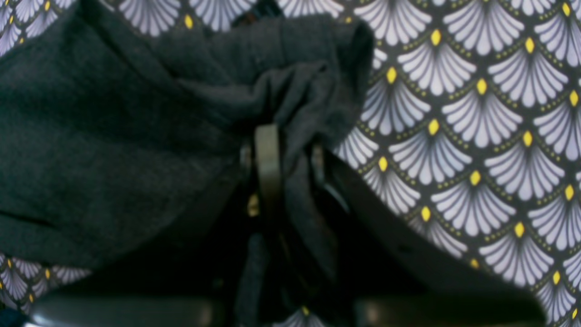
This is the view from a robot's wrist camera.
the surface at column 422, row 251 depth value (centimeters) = 5.8
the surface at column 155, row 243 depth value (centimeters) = 6.0
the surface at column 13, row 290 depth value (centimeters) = 14.0
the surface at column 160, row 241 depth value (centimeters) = 6.1
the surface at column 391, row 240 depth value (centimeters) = 6.1
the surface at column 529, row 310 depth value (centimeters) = 4.0
